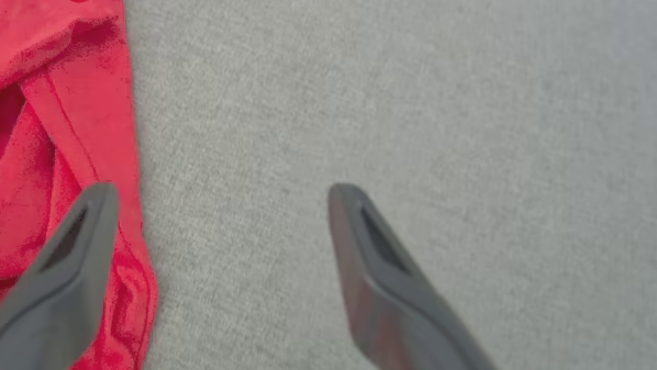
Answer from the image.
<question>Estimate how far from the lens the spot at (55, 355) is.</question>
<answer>In this image, the depth of the spot at (55, 355) is roughly 7.2 cm.</answer>
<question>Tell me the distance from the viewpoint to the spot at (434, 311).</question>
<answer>The spot at (434, 311) appears at a camera distance of 8.1 cm.</answer>
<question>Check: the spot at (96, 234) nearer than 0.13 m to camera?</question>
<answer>yes</answer>
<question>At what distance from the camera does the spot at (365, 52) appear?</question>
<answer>The spot at (365, 52) sits 30.2 cm from the camera.</answer>
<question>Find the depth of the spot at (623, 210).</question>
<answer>Relative to the camera, the spot at (623, 210) sits at a depth of 30.9 cm.</answer>
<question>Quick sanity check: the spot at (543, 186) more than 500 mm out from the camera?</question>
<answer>no</answer>
